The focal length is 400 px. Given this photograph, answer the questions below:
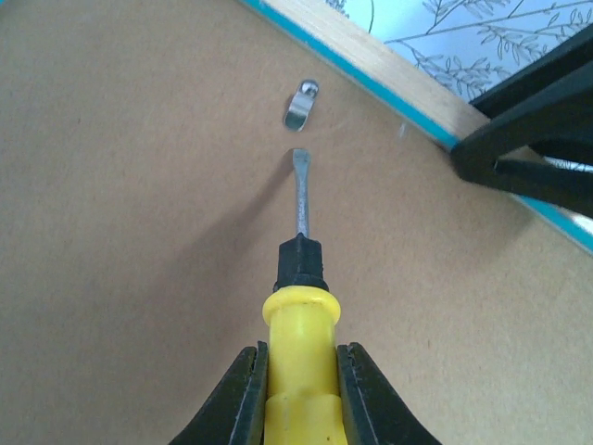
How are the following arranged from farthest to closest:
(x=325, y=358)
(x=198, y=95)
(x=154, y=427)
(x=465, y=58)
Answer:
(x=465, y=58) > (x=198, y=95) > (x=154, y=427) > (x=325, y=358)

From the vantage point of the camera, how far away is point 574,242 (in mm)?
152

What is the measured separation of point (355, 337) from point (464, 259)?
0.165 feet

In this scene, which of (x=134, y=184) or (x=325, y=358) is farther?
(x=134, y=184)

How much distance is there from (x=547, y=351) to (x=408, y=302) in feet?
0.18

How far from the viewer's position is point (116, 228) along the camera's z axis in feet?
0.47

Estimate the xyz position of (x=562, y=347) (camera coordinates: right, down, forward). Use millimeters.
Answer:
(98, 46, 146)

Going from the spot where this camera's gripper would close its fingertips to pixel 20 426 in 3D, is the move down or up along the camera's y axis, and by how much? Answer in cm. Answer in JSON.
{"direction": "down", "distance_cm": 3.3}

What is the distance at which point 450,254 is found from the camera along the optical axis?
0.15m

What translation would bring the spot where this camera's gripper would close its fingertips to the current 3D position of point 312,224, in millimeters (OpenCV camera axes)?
(5, -33, 51)

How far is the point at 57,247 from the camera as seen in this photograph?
5.49 inches

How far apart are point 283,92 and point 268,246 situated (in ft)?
0.20

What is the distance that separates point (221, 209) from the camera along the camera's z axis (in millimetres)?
145

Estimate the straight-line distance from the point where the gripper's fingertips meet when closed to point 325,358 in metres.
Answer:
0.01

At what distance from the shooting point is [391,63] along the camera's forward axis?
150 millimetres

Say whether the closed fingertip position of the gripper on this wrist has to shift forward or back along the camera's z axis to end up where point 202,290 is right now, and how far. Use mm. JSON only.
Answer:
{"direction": "forward", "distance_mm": 45}

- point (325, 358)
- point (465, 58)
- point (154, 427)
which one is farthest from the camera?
point (465, 58)

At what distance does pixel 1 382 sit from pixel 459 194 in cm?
17.3

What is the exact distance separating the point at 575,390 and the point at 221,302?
13.1cm

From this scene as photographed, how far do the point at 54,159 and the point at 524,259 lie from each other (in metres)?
0.18

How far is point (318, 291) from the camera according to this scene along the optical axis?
94 millimetres

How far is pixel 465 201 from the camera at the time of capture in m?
0.15

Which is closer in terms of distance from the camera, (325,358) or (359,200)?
(325,358)

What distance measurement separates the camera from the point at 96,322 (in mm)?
136

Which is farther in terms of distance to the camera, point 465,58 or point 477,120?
point 465,58

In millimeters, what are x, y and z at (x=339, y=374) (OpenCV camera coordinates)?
(9, 31, 81)

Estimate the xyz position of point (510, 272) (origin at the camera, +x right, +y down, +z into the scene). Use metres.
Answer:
(0.080, 0.018, 0.149)
